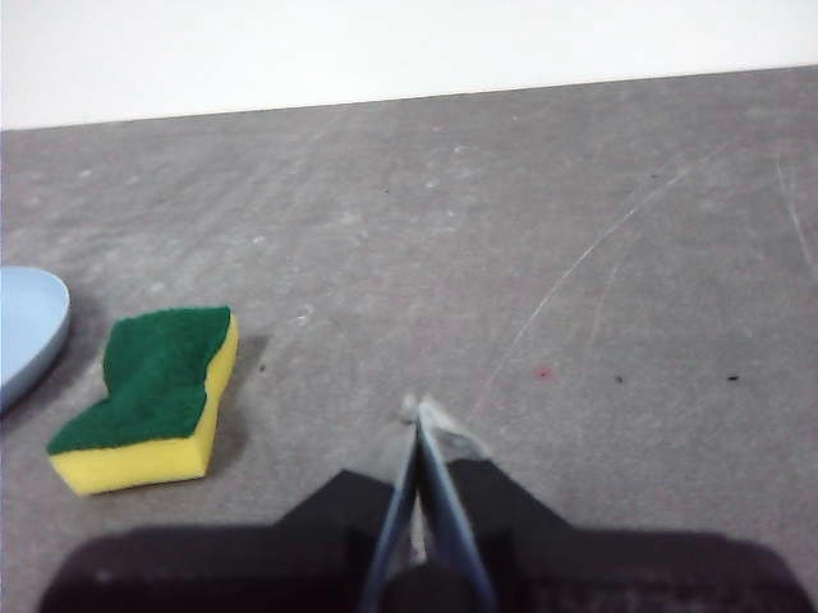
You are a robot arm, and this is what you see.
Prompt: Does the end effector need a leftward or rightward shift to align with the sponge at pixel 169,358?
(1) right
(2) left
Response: 2

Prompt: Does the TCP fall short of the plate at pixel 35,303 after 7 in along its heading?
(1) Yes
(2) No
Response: 1

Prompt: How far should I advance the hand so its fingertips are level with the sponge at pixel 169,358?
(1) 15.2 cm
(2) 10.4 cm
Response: 1

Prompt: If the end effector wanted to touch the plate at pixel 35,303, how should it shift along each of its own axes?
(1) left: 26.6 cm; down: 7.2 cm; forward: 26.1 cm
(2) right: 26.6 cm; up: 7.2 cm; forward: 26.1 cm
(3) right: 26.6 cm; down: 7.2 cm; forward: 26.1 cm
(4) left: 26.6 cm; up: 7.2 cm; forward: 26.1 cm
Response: 1

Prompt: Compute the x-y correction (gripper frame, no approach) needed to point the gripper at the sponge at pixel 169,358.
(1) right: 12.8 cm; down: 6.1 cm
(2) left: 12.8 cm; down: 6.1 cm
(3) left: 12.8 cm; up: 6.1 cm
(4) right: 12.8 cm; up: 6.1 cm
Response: 2

